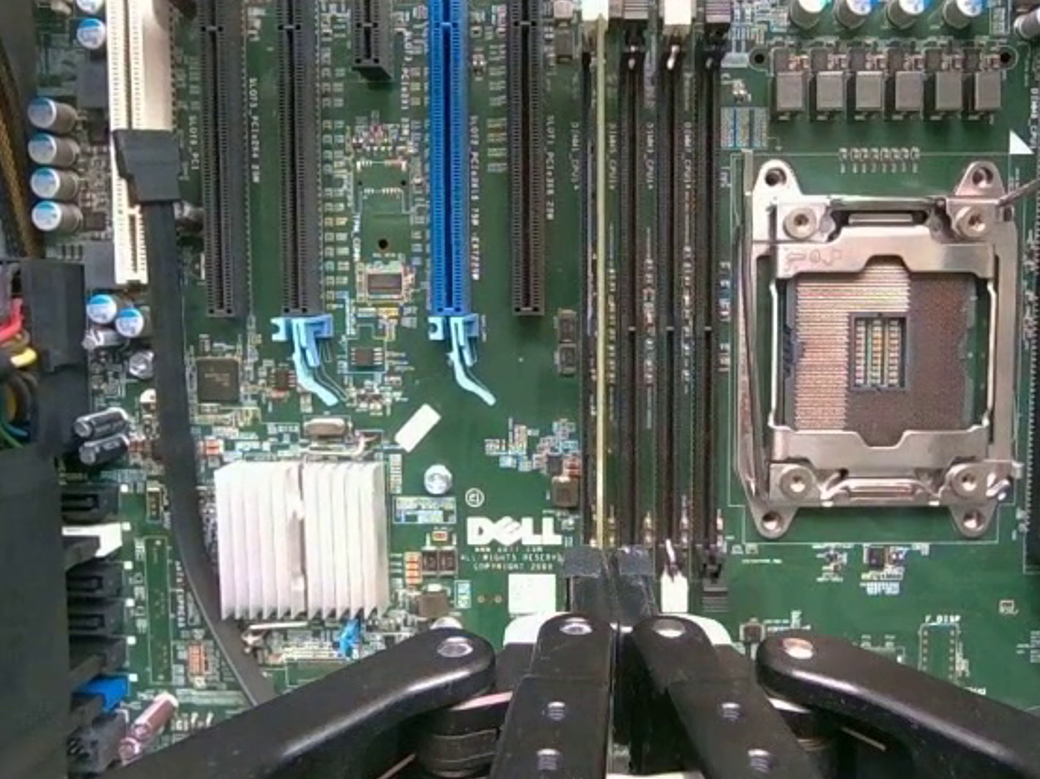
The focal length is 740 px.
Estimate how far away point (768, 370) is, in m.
0.203
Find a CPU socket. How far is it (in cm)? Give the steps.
Location: (875, 310)
Edge pixels: (876, 200), (879, 506)
Size in pixels = sqrt((879 - 876)^2 + (506 - 200)^2) = 306 px
Actual size: about 8.4 cm
Depth = focal length * actual size / size in pixels = 740 * 8.4 / 306 = 20.3 cm
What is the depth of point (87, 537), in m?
0.200
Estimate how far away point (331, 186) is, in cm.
20.5
